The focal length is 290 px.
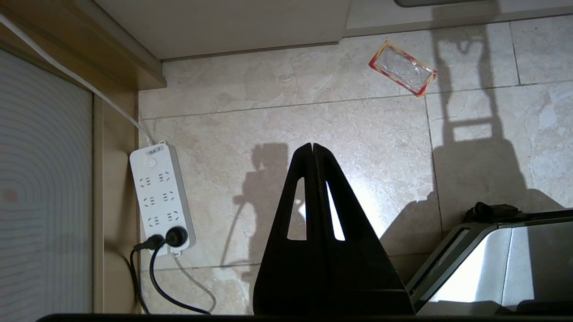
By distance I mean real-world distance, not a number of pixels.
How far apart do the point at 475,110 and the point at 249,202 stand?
507mm

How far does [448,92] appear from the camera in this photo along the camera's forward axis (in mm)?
603

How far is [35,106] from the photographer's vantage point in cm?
42.0

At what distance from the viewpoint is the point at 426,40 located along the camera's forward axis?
24.17 inches

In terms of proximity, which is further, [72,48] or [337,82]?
[337,82]

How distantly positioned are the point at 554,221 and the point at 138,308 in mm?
723

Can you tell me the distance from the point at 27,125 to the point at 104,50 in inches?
6.53

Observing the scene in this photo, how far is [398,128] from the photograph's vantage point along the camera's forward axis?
604 mm

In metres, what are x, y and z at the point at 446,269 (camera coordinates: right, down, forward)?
(0.196, 0.129, 0.352)

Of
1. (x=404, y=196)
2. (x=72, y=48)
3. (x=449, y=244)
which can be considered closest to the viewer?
(x=449, y=244)

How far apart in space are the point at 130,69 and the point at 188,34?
0.130m

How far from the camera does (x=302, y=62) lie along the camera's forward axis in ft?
2.055

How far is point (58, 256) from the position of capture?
0.445 meters

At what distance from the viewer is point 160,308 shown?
61.2 centimetres

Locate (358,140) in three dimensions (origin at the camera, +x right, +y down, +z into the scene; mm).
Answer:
(151, -50, 607)

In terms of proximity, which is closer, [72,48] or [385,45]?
[72,48]

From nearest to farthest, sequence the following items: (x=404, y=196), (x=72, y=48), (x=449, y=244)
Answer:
(x=449, y=244) → (x=72, y=48) → (x=404, y=196)

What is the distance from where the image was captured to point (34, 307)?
15.83 inches

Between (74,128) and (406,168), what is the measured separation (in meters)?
0.618

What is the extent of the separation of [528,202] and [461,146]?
17.0 centimetres

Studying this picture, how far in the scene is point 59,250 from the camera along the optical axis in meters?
0.448

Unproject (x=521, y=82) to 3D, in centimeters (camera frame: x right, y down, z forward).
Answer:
(48.8, -17.1, 59.6)
